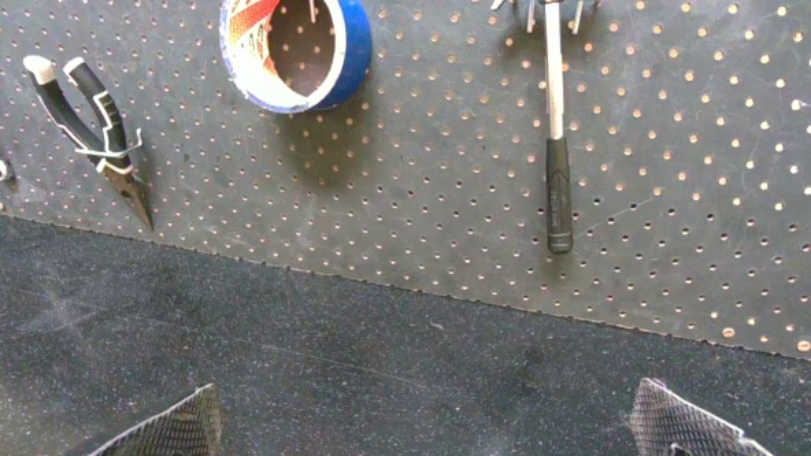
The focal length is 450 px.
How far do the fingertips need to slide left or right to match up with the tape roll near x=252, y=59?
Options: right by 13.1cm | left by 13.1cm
left by 13.1cm
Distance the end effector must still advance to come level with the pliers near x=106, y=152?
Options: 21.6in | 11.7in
11.7in
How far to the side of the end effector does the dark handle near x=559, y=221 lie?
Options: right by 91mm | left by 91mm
right by 91mm
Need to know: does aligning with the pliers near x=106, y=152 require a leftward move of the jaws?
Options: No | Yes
Yes
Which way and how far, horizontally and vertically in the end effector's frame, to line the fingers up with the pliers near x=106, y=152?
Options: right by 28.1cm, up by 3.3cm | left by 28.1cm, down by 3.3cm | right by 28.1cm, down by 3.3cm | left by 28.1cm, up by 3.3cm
left by 28.1cm, down by 3.3cm
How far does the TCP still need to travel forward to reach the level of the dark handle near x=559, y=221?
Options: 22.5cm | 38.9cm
22.5cm
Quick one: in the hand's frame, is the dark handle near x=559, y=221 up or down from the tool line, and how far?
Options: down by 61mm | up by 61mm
down by 61mm
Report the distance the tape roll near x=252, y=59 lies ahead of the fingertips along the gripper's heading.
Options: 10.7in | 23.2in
10.7in
